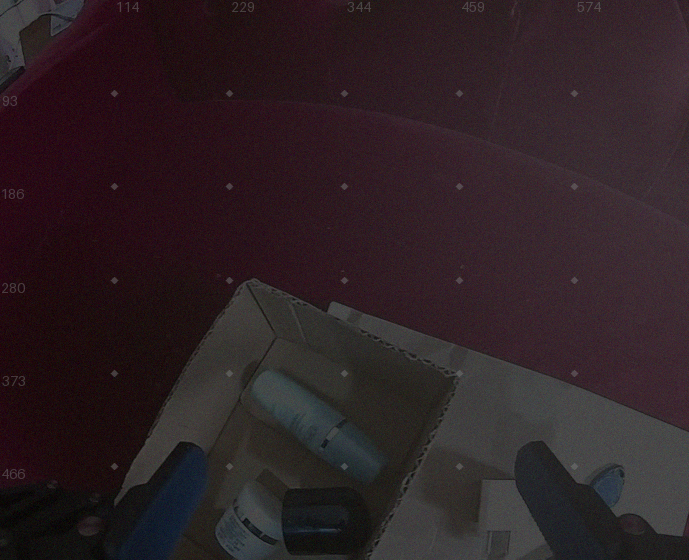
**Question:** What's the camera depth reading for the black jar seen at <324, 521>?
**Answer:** It's roughly 5.9 inches from the lens.

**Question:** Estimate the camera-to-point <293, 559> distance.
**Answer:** I'd estimate 6.5 inches.

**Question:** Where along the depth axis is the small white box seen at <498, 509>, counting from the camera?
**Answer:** The camera is 6.1 inches from the small white box seen at <498, 509>.

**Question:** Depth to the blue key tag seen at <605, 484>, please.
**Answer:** The depth is 6.3 inches.

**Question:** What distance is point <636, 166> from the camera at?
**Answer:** I'd say 10.8 inches.

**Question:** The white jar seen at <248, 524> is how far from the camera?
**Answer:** I'd say 6.0 inches.

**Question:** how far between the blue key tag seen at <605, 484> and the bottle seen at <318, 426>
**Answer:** They're about 7.0 inches apart.

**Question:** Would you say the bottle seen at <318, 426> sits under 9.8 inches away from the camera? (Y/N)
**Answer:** Y

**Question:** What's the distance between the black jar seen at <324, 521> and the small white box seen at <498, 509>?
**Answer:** Looks like 3.6 inches.

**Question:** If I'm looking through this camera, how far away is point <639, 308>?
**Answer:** Its depth is about 8.7 inches.

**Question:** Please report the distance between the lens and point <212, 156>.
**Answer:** 14.4 inches, roughly.

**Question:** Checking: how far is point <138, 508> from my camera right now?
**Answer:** Roughly 2.6 inches from the viewpoint.

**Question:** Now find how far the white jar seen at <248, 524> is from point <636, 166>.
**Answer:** Just about 16.7 inches.

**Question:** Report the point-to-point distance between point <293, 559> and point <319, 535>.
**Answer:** My estimate is 1.8 inches.

